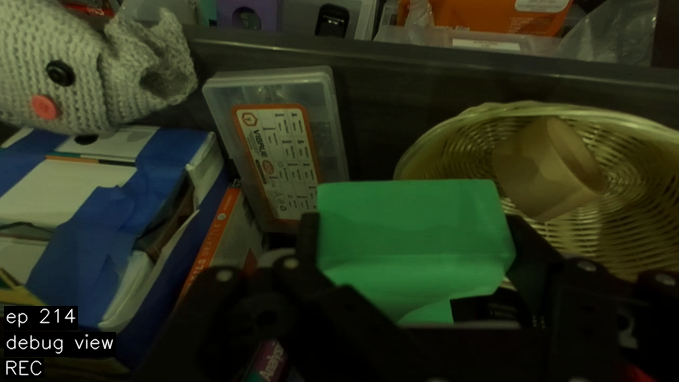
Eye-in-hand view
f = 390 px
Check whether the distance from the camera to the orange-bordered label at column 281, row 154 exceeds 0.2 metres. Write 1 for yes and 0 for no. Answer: 1
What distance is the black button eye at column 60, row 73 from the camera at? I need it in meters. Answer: 0.260 metres
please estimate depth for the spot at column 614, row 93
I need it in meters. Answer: 0.261 metres
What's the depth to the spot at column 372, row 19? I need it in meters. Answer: 0.452 metres
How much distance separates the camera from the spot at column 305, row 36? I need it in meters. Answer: 0.297 metres
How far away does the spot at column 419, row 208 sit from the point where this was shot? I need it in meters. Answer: 0.156 metres
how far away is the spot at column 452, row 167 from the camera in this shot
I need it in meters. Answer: 0.306 metres
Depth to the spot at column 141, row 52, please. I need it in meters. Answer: 0.265 metres
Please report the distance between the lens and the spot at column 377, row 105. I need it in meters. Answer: 0.303 metres
